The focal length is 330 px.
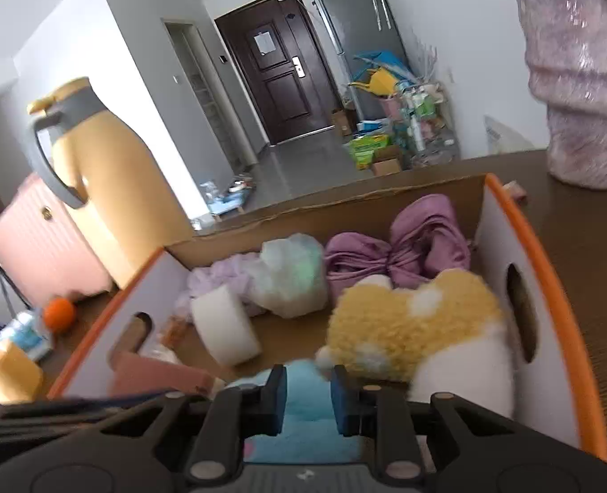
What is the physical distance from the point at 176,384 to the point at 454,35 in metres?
1.561

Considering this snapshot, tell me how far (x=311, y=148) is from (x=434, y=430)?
155.57 inches

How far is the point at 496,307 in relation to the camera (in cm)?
14.4

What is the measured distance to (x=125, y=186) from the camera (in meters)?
0.350

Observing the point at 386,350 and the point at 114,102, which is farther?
the point at 114,102

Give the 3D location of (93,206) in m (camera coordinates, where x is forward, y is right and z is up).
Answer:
(0.335, -0.247, 0.056)

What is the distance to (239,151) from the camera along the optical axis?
3904 millimetres

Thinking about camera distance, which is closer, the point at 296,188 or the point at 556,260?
the point at 556,260

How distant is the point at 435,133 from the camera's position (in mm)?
1717

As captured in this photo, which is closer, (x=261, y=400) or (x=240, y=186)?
(x=261, y=400)

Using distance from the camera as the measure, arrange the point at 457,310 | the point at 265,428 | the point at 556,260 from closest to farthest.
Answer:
the point at 265,428 → the point at 457,310 → the point at 556,260

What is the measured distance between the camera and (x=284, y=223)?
0.288 meters

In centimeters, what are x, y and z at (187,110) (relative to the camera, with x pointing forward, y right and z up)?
(283.1, -108.1, 131.5)

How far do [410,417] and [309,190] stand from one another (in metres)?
2.683

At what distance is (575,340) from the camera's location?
0.092 m

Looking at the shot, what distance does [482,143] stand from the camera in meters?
1.245

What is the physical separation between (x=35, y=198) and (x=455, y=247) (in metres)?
0.546

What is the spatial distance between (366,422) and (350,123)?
12.431ft

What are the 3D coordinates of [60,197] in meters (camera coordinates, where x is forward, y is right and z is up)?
(0.303, -0.274, 0.067)

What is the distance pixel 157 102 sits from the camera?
239.8 centimetres

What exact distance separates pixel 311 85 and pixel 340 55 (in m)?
1.784

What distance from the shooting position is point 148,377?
19.9 centimetres

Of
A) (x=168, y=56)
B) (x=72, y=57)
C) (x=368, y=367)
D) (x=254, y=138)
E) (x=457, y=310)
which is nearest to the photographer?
(x=457, y=310)
